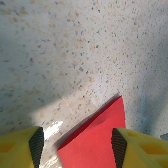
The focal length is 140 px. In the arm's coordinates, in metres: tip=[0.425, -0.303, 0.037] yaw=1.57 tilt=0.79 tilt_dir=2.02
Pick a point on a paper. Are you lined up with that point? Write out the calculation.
Paper: pixel (98, 140)
Spot straight below the gripper: (58, 122)
Gap right in the image ≈ 0.049 m
Gap up in the image ≈ -0.034 m
Image right, in the arm's axes = (cos(yaw), sin(yaw)) = (cos(1.57), sin(1.57)) = (0.001, 1.000)
Image up, in the arm's axes = (-sin(yaw), cos(yaw)) = (-1.000, 0.001)
Move = gap right × image right + gap up × image up = 0.049 × (0.001, 1.000) + (-0.034) × (-1.000, 0.001) = (0.034, 0.049) m
Target = tip + move = (0.425, -0.303) + (0.034, 0.049) = (0.459, -0.254) m
Length of the move = √(0.034² + 0.049²) = 0.060 m
Lined up (within 0.02 m)? 0.060 ≥ 0.02, so no
